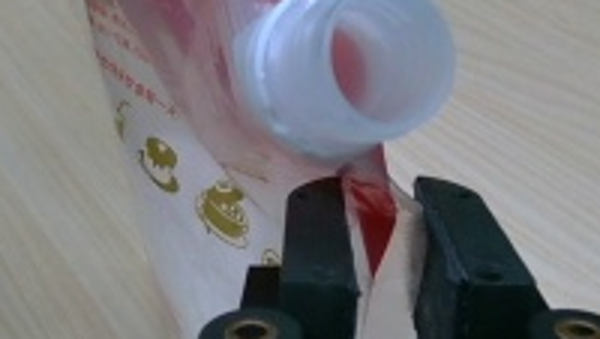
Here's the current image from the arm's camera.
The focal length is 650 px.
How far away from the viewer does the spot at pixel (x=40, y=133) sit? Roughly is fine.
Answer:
Approx. 14in.
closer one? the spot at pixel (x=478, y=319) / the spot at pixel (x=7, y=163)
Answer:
The spot at pixel (x=478, y=319).
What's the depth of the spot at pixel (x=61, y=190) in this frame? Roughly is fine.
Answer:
Approx. 13in.
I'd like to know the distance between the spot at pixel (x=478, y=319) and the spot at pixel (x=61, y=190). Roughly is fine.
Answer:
Approx. 12in.
